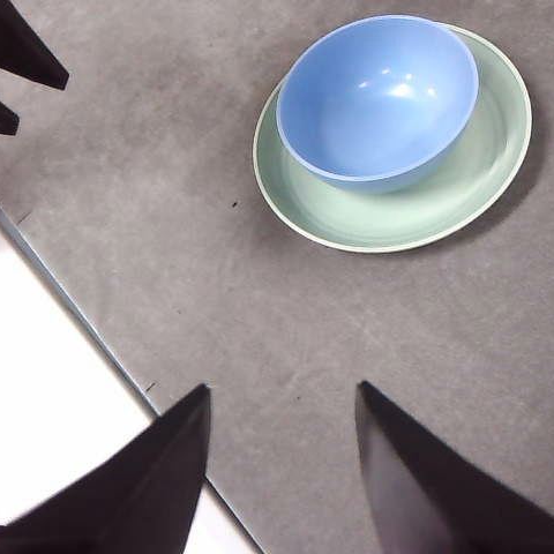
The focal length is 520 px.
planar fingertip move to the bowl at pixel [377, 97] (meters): right: 0.08; up: 0.05
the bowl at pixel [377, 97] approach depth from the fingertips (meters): 0.32
